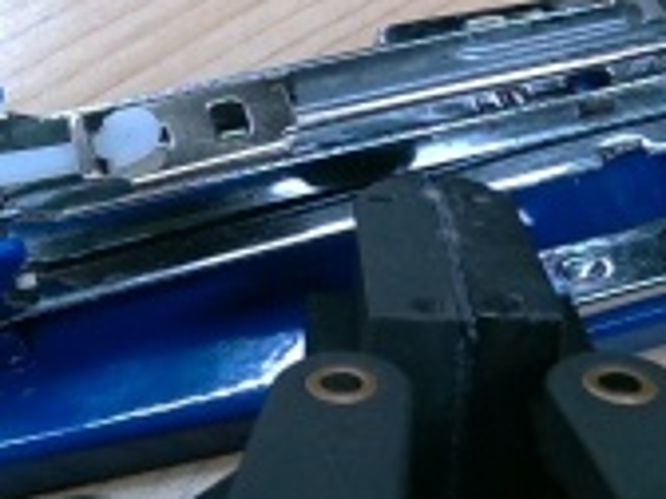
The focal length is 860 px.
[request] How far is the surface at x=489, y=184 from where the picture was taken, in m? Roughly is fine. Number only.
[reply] 0.11
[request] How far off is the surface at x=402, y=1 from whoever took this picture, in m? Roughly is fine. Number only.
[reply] 0.16
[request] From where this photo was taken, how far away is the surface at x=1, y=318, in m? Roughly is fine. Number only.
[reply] 0.10
